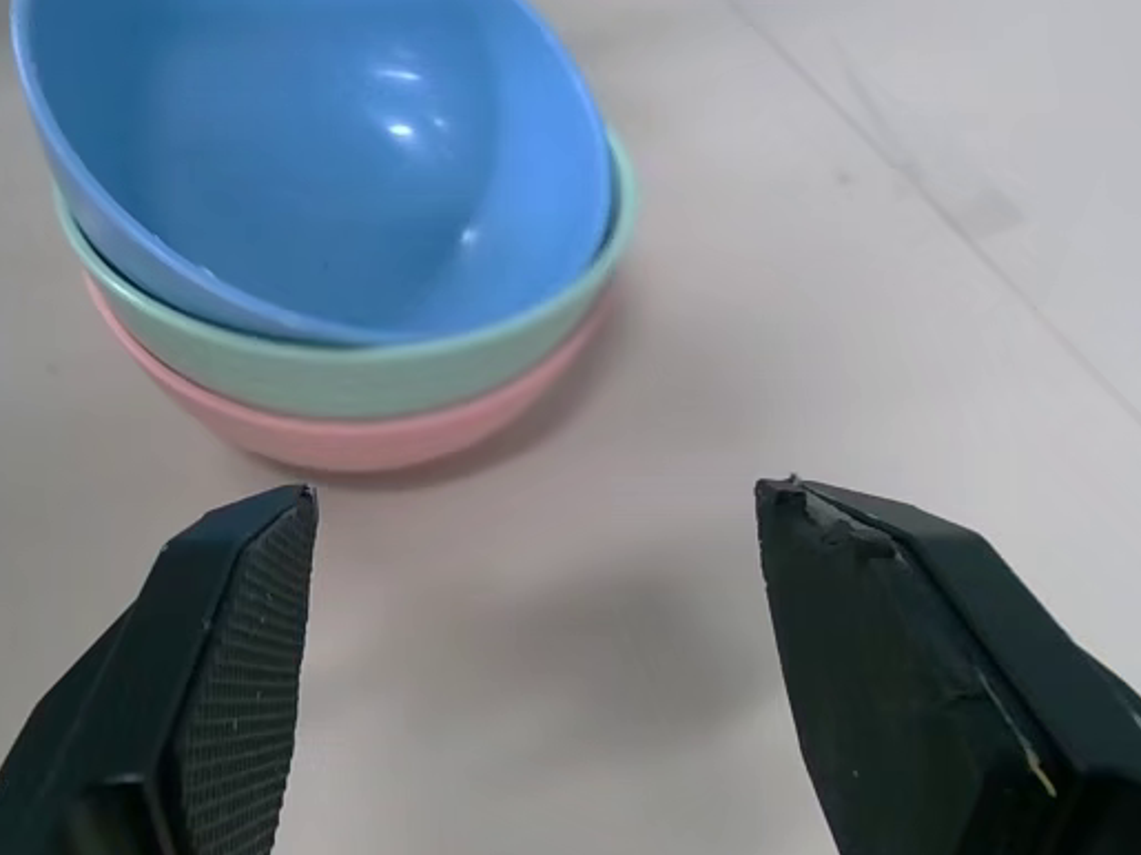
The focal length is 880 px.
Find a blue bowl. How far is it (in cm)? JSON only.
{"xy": [309, 122], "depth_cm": 24.7}
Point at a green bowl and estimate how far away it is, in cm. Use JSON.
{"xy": [271, 373], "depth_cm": 16.9}
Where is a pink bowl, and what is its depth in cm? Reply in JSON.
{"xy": [428, 437], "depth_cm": 18.9}
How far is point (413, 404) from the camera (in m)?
0.178
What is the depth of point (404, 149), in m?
0.255
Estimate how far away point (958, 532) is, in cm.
7.5
